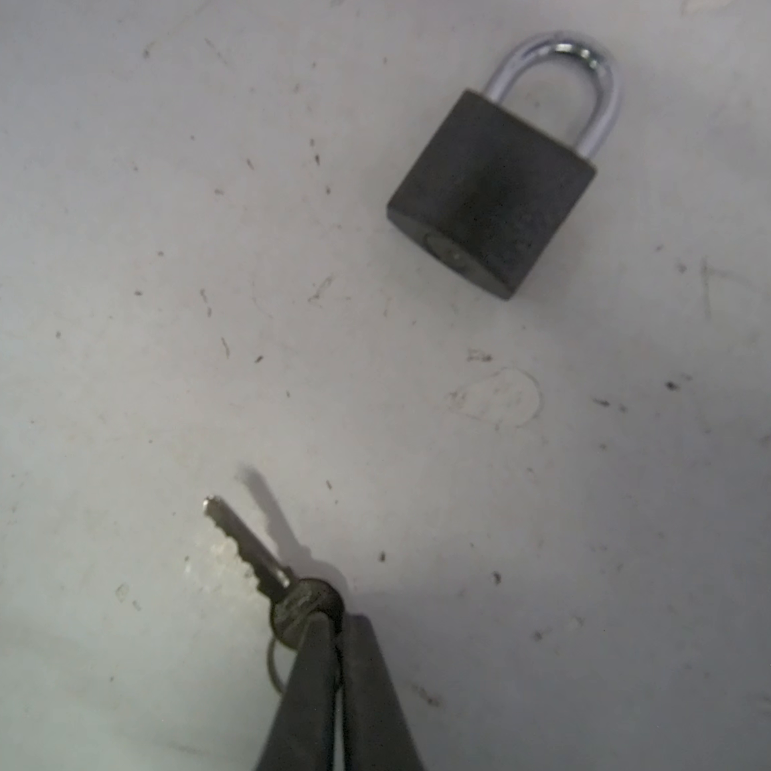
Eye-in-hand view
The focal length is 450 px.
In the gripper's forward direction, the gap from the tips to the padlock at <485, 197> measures 0.03 metres.
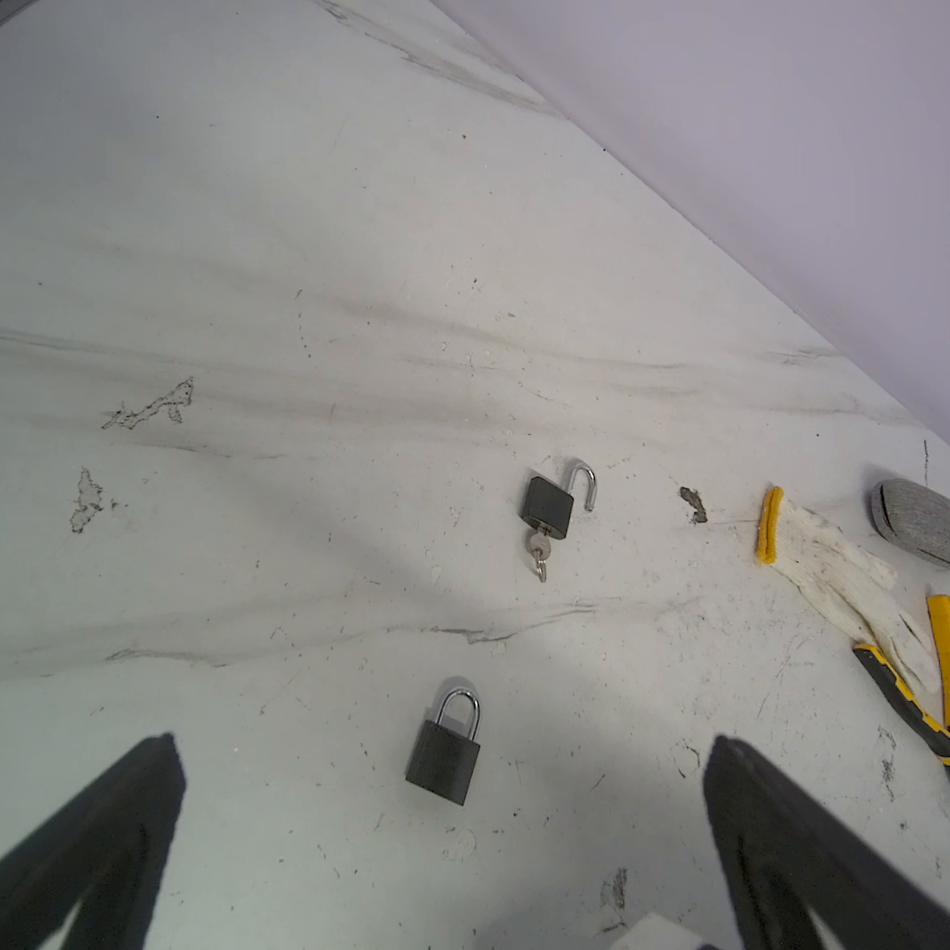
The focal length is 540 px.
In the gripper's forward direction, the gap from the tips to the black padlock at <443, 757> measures 0.12 metres.
